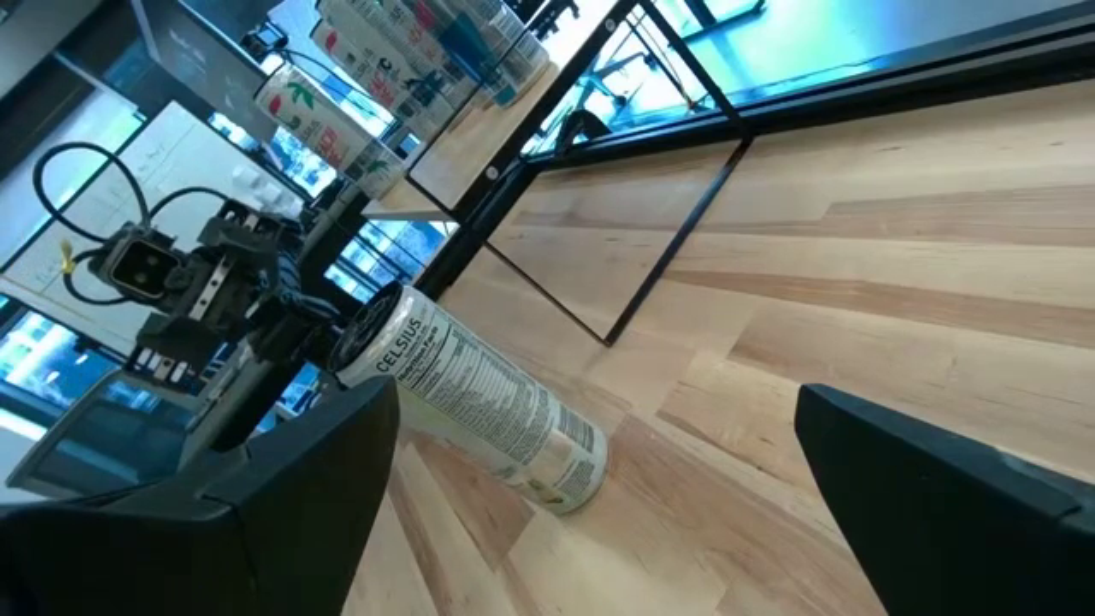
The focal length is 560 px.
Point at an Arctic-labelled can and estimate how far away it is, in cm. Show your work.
Location: (473, 401)
Edge pixels: (448, 444), (506, 357)
Span in the image = √((506 - 448)² + (444 - 357)²) = 105 px
True span ≈ 5.2 cm
Distance from the camera = focal length × true span / span in the image = 560 × 5.2 / 105 = 27.7 cm
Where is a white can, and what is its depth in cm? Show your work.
Location: (295, 101)
Edge pixels: (315, 151), (345, 113)
Span in the image = √((345 - 315)² + (151 - 113)²) = 48 px
True span ≈ 5.1 cm
Distance from the camera = focal length × true span / span in the image = 560 × 5.1 / 48 = 59.5 cm
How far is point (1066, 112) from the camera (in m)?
0.251
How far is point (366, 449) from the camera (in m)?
0.088
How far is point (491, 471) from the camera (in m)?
0.297
